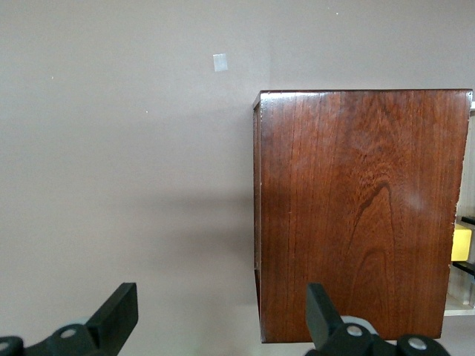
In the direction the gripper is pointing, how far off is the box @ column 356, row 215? about 8.1 inches
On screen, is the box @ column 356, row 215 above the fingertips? yes
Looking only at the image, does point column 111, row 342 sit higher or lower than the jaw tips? lower
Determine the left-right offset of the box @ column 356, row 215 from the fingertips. 6.3 inches right
